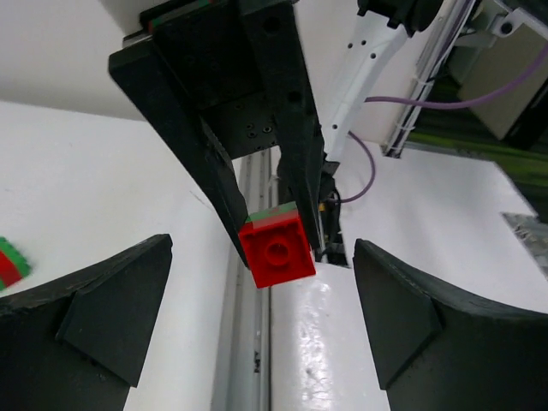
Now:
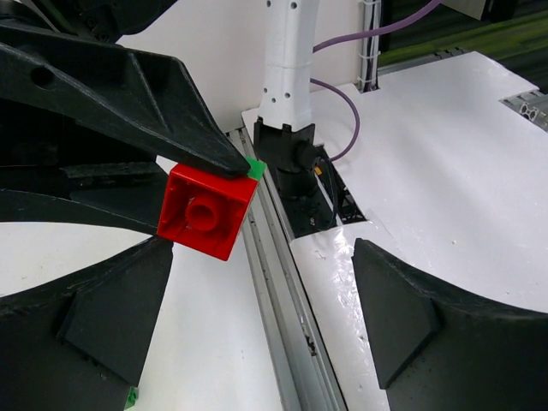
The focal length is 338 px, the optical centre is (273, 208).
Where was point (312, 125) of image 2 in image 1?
[338, 163]
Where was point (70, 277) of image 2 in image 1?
on the gripper
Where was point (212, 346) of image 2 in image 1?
[164, 325]
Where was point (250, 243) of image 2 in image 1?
hidden
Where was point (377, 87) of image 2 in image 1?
[398, 157]
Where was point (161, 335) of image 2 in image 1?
hidden
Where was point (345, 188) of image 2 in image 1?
[339, 232]
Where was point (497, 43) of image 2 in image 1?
[507, 165]
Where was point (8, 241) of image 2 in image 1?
[5, 150]
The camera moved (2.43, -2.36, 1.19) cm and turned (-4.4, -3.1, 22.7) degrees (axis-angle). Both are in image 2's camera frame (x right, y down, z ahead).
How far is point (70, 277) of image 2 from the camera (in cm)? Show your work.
Same point in image 1: it moves with the camera, so can't triangulate
Estimated depth ≈ 9.5 cm
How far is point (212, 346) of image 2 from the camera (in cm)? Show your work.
Same point in image 1: (164, 325)
Lens distortion: small
With the camera's turn undone = (164, 325) rotated by (4.4, 3.1, -22.7) degrees = (232, 324)
Disparity in y = 324 - 346 = -22 px
Pixels from centre = 324 - 208 = 116 px
Depth = (focal length · move down - pixels from centre · move ahead) / disparity = (338 · (-2.36) - 116 · 1.19) / (-22) = (-797.68 - 138.04) / (-22) = -935.72 / (-22) = 42.5 cm
